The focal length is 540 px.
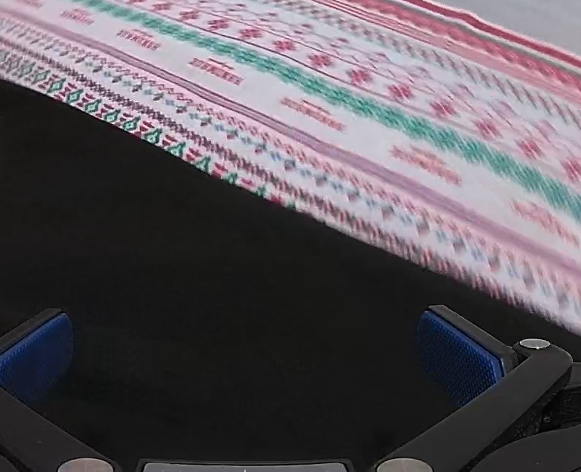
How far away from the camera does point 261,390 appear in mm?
202

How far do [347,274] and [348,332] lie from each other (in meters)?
0.03

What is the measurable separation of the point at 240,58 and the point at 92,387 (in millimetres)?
220

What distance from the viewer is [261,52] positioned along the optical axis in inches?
13.16

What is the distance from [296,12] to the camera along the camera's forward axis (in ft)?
1.21

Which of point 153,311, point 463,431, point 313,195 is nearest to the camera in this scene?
point 463,431

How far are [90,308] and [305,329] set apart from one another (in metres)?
0.09

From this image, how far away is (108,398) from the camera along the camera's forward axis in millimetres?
195

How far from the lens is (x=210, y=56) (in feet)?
1.08

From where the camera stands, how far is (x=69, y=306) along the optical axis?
0.22m

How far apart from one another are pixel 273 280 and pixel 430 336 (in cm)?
11.6

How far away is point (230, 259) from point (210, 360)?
4.9 centimetres

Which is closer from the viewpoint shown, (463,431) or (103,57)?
(463,431)

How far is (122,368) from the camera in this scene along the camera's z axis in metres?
0.20

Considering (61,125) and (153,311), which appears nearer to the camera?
(153,311)

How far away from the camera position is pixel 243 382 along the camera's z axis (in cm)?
20.4

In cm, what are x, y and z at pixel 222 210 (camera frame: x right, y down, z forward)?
(-3.2, -1.2, 25.4)

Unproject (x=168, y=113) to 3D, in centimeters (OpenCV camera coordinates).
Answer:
(-6.9, -6.9, 29.7)

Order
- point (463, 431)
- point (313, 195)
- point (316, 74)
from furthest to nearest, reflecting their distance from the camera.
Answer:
1. point (316, 74)
2. point (313, 195)
3. point (463, 431)

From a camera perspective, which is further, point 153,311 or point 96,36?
point 96,36

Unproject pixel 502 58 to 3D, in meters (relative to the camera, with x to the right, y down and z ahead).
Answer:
(0.148, -0.118, 0.340)

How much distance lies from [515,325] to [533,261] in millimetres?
37

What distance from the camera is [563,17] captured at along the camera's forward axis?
384 millimetres
